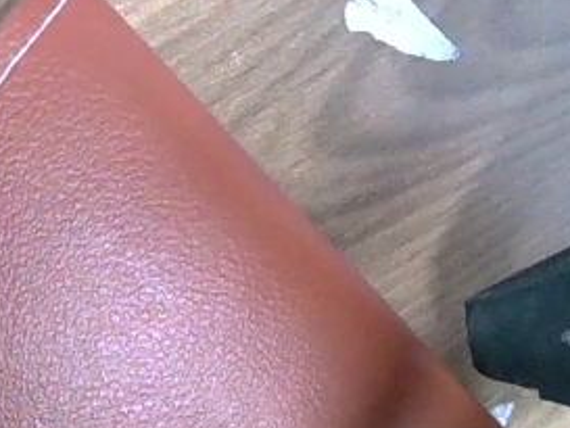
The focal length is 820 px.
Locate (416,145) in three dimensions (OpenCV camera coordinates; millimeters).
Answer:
(21, -11, 140)

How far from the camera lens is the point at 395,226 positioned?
0.136m

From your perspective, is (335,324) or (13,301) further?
(335,324)

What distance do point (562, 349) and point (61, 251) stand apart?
84 mm

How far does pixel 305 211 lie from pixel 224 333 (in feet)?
0.113

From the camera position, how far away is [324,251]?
10.8 centimetres

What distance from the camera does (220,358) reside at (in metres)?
0.097

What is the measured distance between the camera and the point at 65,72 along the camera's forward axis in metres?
0.086

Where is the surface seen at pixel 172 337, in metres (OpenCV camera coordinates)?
(-0.013, 0.014, 0.094)

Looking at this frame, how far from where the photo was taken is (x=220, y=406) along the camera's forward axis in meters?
0.097

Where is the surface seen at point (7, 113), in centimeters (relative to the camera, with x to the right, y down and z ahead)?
(-2.8, -1.0, 8.2)

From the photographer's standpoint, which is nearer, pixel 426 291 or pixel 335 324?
pixel 335 324

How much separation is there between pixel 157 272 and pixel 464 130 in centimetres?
7.2

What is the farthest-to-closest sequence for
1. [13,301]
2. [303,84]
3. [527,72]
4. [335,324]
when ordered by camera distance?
[527,72] → [303,84] → [335,324] → [13,301]

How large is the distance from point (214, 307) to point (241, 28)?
4.6 cm

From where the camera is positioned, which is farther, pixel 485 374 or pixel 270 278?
pixel 485 374

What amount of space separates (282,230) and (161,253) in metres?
0.018

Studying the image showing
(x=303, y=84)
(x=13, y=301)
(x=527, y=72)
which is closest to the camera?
(x=13, y=301)

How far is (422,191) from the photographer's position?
14.0 cm

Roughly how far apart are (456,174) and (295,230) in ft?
0.157

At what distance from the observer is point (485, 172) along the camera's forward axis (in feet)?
0.483

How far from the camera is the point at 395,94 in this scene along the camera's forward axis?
13.8 cm

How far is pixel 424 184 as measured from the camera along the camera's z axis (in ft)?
0.460
